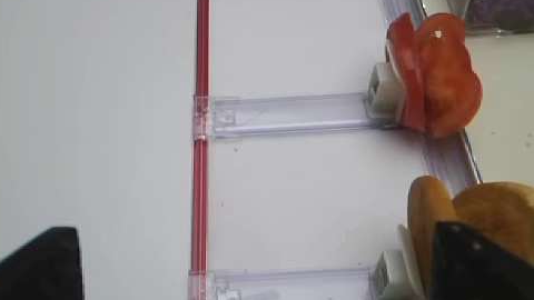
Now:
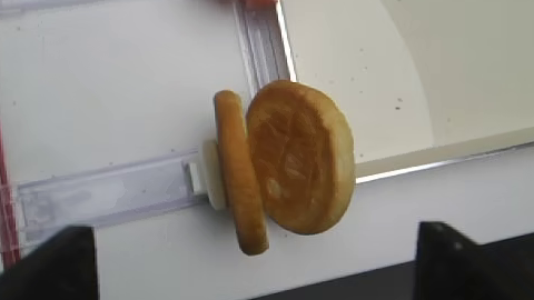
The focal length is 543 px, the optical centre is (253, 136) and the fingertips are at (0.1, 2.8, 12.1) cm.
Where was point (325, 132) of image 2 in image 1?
[532, 213]
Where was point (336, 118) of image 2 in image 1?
out of view
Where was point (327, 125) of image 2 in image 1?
out of view
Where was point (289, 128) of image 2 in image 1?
[489, 222]
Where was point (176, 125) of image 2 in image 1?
[363, 241]
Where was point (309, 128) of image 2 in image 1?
[513, 215]
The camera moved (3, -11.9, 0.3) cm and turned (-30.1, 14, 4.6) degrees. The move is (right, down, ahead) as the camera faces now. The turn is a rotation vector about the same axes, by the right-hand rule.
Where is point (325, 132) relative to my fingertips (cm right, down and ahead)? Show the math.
In image 1: (532, 213)
Lens distortion: small
Corrected for the turn = (532, 213) rotated by (30.1, -14, -4.6) degrees = (386, -96)
Shift in y = -96 - 132 = -228 px
Pixels from centre = -96 - 136 = -232 px
Depth = (focal length * move down - pixels from centre * move ahead) / shift = (543 * (-11.9) - (-232) * 0.3) / (-228) = (-6461.7 - (-69.6)) / (-228) = -6392.1 / (-228) = 28.0 cm
Right of the camera = (x - centre x) * depth / focal length = (325 - 253) * 28.0 / 543 = 3.7 cm
Down from the camera = (y - centre y) * depth / focal length = (132 - 136) * 28.0 / 543 = -0.2 cm
From the fingertips = (right, down, depth) - fingertips = (3.7, -0.2, 28.0) - (0.1, 2.8, 12.1) = (3.6, -3.0, 15.9) cm
Between the fingers? no
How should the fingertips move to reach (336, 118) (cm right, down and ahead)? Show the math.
In image 1: out of view, so can't triangulate
Depth ~ 27.9 cm
Right of the camera = (x - centre x) * depth / focal length = (336 - 253) * 27.9 / 543 = 4.3 cm
Down from the camera = (y - centre y) * depth / focal length = (118 - 136) * 27.9 / 543 = -0.9 cm
From the fingertips = (right, down, depth) - fingertips = (4.3, -0.9, 27.9) - (0.1, 2.8, 12.1) = (4.2, -3.7, 15.8) cm
Between the fingers? no
